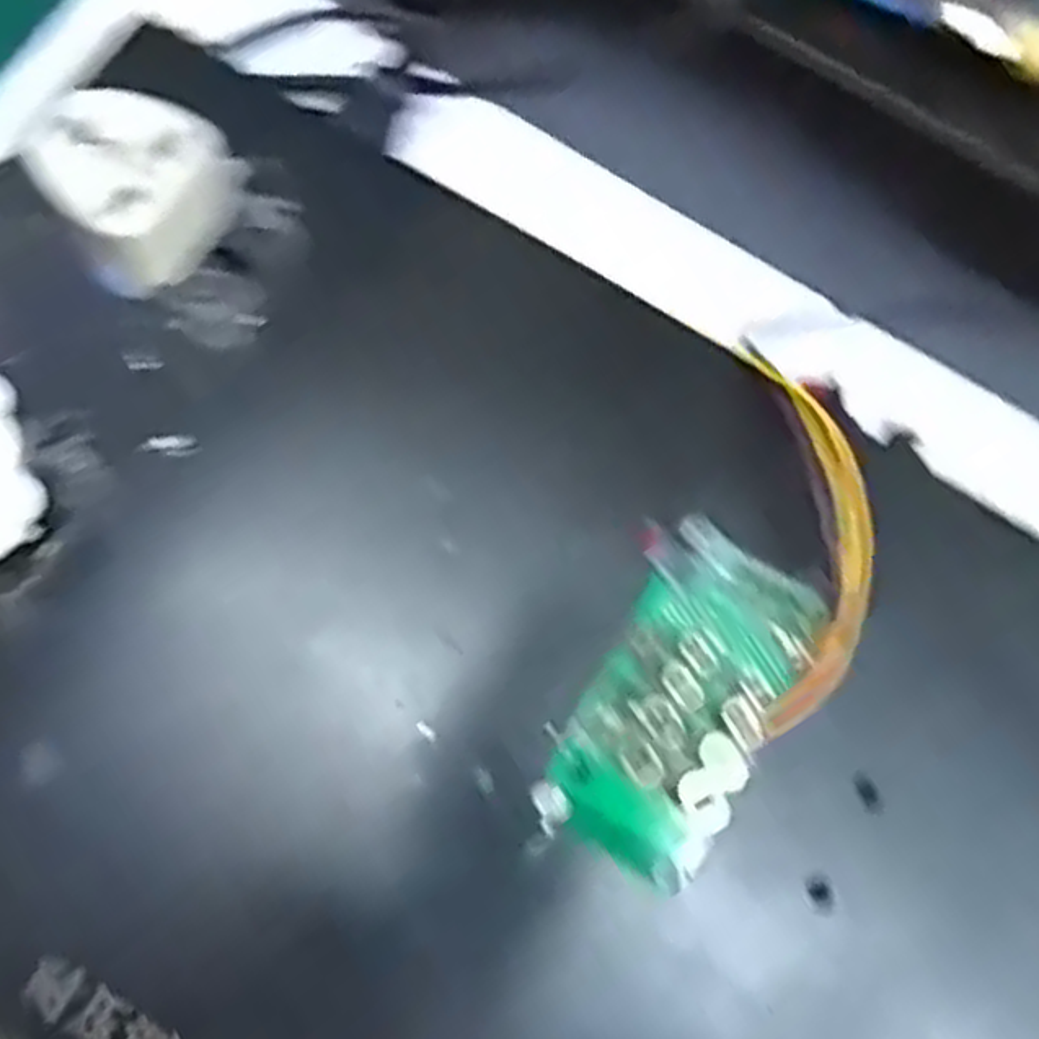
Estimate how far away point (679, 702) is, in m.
0.270
